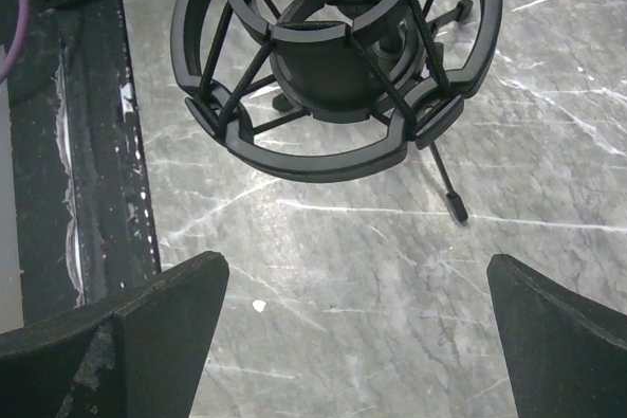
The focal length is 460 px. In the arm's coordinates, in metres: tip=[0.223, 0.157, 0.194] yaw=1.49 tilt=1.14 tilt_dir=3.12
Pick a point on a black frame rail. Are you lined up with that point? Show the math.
Black frame rail: at (74, 114)
Where the gripper would land if it went straight down: (401, 302)
Gap right in the picture: about -0.289 m
Gap up in the picture: about 0.167 m
Picture right, in the arm's axes = (cos(yaw), sin(yaw)) = (cos(1.49), sin(1.49)) = (0.081, 0.997)
Picture up, in the arm's axes = (-sin(yaw), cos(yaw)) = (-0.997, 0.081)
Move = gap right * picture right + gap up * picture up = -0.289 * (0.081, 0.997) + 0.167 * (-0.997, 0.081) = (-0.190, -0.275) m
New position = tip + move = (0.223, 0.157) + (-0.190, -0.275) = (0.033, -0.118) m
Length of the move = sqrt((-0.190)^2 + (-0.275)^2) = 0.334 m
Lined up (within 0.02 m)? 0.334 >= 0.02, so no
